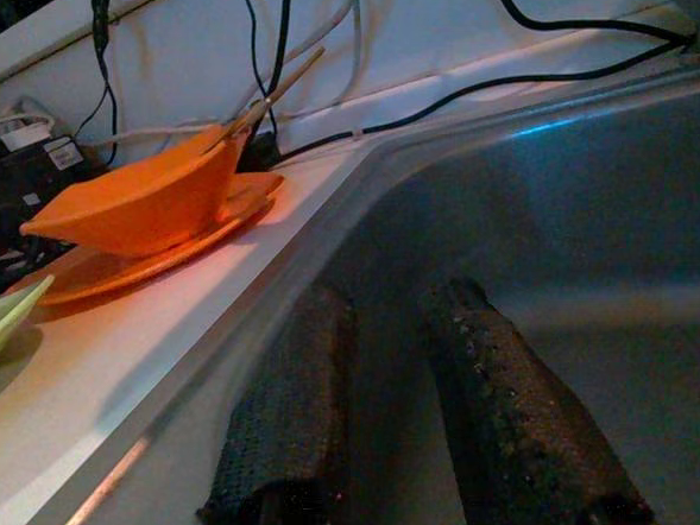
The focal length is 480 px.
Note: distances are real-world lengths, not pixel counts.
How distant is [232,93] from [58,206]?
0.211m

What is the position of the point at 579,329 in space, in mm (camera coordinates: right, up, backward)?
(183, -54, -377)

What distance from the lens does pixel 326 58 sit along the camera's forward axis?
18.35 inches

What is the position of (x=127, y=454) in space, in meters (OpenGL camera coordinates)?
(-0.080, -0.069, -0.172)

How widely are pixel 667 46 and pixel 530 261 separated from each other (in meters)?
0.190

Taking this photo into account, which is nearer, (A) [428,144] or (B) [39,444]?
(B) [39,444]

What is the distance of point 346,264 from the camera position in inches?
11.41

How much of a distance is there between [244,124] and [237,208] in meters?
0.067

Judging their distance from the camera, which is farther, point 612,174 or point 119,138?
point 119,138

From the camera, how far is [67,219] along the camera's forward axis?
298 mm

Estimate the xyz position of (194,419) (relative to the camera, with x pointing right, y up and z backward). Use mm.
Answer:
(-59, -59, -180)

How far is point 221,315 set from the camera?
0.816 ft

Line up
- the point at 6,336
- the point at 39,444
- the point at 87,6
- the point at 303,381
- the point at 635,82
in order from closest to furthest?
the point at 303,381
the point at 39,444
the point at 6,336
the point at 635,82
the point at 87,6

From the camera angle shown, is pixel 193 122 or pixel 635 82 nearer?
pixel 635 82

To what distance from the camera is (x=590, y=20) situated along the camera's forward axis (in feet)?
1.143

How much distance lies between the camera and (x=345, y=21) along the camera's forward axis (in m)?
0.440

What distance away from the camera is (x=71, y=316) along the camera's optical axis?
0.338 m

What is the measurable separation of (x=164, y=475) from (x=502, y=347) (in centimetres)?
13.6

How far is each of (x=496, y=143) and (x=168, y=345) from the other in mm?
268

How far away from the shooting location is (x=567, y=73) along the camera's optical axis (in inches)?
15.40

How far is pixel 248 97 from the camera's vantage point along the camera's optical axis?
19.94 inches

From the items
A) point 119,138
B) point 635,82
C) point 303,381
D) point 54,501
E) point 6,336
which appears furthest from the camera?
point 119,138

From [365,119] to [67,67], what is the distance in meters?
0.389
